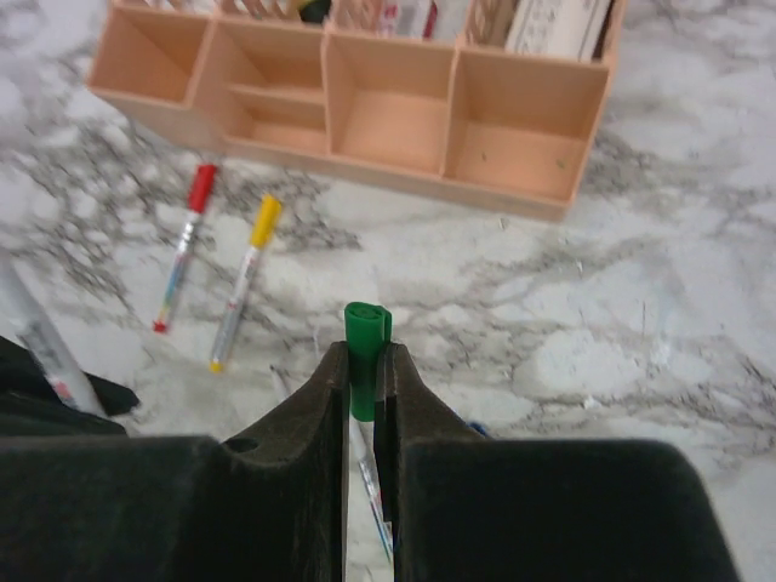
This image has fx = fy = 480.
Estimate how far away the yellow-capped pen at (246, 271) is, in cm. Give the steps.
Physical size ~ 13.7 cm
Endpoints: (211, 369), (274, 198)
Size in pixels = sqrt((274 - 211)**2 + (369 - 198)**2) = 182 px
Distance from the camera = focal length * physical size / size in pixels = 480 * 13.7 / 182 = 36.1 cm
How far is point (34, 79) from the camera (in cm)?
44.3
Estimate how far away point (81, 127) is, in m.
0.424
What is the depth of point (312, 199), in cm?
36.7
